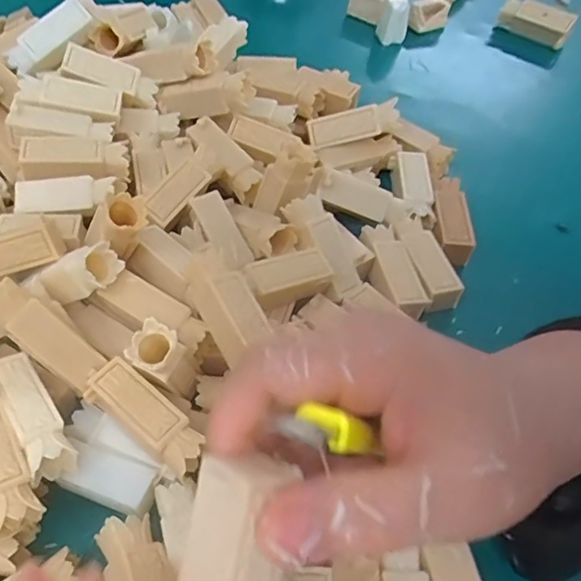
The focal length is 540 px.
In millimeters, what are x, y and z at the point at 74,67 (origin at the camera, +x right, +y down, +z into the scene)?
(-135, -138, 336)

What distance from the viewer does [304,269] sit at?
0.975ft

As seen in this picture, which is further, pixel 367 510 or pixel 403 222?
pixel 403 222

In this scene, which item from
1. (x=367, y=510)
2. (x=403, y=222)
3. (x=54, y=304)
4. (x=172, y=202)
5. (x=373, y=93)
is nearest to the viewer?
(x=367, y=510)

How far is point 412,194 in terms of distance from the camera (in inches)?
14.47

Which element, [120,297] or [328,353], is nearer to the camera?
[328,353]

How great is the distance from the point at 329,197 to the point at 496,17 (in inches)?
11.94

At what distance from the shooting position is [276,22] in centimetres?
57.3

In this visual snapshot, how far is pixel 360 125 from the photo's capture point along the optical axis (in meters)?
0.382

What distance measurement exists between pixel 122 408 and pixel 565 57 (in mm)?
474

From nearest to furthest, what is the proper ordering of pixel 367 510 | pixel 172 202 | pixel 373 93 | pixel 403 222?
pixel 367 510, pixel 172 202, pixel 403 222, pixel 373 93

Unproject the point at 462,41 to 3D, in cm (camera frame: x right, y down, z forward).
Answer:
(15.1, -22.0, 52.5)

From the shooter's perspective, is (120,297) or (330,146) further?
(330,146)

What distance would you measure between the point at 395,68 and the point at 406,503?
0.438 meters

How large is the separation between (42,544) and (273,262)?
0.579 feet

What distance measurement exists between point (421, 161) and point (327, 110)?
0.247 ft

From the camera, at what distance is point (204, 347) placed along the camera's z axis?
275mm

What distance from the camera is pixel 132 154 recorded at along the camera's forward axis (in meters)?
0.337

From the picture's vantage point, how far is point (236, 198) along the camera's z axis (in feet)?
1.141

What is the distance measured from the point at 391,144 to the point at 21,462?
1.024 ft

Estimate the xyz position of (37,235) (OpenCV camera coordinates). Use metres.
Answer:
(-0.131, -0.029, 0.272)

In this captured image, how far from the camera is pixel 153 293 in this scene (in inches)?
10.70

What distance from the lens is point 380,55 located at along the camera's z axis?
0.502 metres
